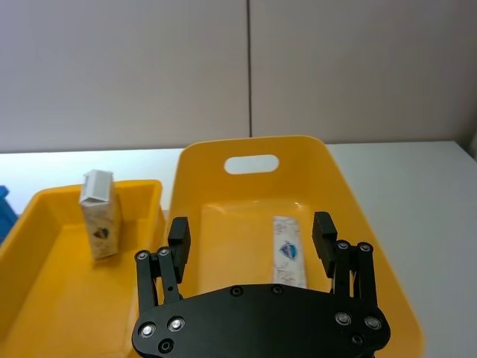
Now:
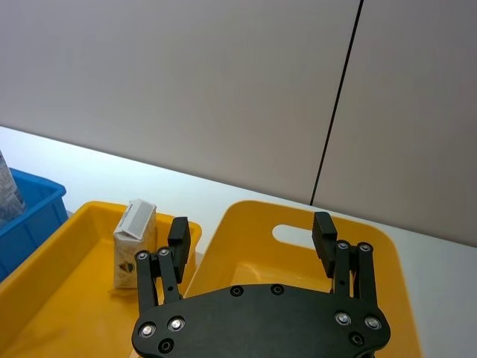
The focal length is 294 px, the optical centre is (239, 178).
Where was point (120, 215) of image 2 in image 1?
[77, 193]
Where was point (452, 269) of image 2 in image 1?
[373, 161]
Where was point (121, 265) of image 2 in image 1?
[95, 234]
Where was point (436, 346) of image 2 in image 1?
[372, 215]
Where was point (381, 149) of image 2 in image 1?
[297, 77]
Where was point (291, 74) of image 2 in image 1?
[202, 24]
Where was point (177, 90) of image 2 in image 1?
[93, 65]
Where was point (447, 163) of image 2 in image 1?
[349, 76]
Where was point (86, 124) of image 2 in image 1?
[0, 125]
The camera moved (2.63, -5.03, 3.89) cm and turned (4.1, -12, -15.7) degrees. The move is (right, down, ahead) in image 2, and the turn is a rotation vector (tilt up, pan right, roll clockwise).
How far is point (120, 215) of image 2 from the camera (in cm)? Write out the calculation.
Same point in image 1: (77, 193)
Lens distortion: small
Without the rotation = (77, 193) rotated by (-4.1, 12, 15.7) degrees = (148, 179)
Parallax in y = 179 − 215 = -36 px
Pixels from centre = 179 − 178 = 1 px
Depth = (focal length × move down − pixels from centre × move ahead) ÷ parallax = (294 × (-5.03) − 1 × 3.89) ÷ (-36) = (-1478.82 − 3.89) ÷ (-36) = -1482.71 ÷ (-36) = 41.2 cm
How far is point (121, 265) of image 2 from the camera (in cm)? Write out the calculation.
Same point in image 1: (95, 234)
Lens distortion: small
Without the rotation = (95, 234) rotated by (-4.1, 12, 15.7) degrees = (152, 220)
Parallax in y = 220 − 265 = -45 px
Pixels from centre = 220 − 178 = 42 px
Depth = (focal length × move down − pixels from centre × move ahead) ÷ parallax = (294 × (-5.03) − 42 × 3.89) ÷ (-45) = (-1478.82 − 163.38) ÷ (-45) = -1642.2 ÷ (-45) = 36.5 cm
